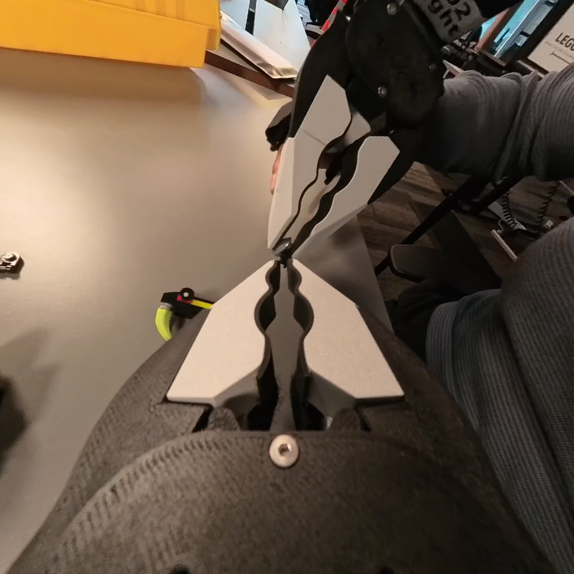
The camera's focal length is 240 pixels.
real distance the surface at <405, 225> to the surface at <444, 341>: 1645 millimeters
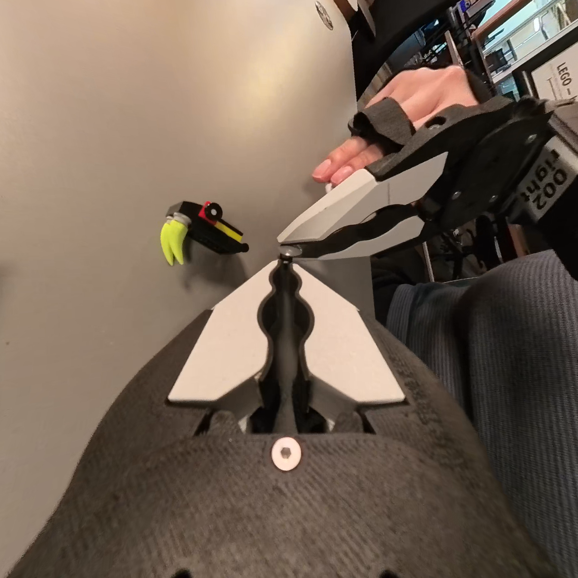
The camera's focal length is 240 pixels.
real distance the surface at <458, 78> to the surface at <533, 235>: 1931 millimeters
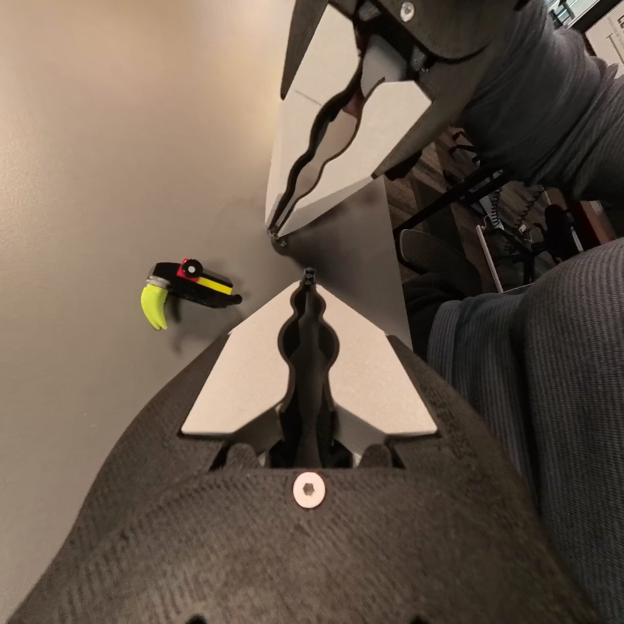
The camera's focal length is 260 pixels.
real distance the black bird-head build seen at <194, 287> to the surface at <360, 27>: 141 millimeters
